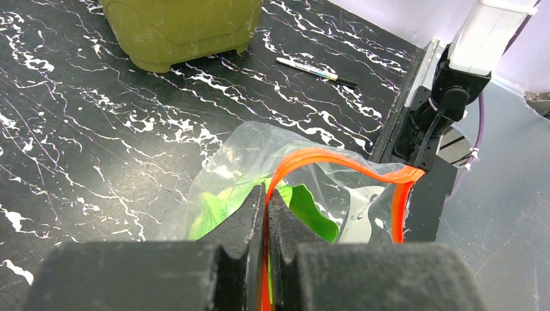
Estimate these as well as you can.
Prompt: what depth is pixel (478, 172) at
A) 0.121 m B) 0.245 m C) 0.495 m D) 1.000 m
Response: C)

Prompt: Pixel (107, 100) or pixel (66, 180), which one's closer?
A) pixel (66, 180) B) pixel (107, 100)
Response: A)

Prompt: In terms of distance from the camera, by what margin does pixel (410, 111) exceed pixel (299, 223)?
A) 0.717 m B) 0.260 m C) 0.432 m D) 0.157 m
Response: C)

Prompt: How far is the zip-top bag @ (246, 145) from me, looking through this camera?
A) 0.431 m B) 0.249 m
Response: A)

